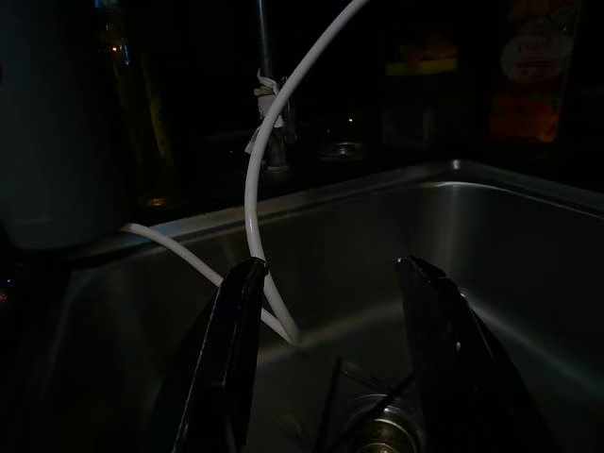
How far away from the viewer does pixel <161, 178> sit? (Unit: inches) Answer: 16.4 inches
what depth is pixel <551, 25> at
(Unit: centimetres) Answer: 46.0 centimetres
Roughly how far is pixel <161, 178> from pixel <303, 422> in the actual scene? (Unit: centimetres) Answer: 30.5 centimetres
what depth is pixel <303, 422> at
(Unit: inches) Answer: 16.4 inches
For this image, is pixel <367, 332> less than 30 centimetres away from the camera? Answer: no
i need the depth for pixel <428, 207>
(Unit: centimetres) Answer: 51.6 centimetres
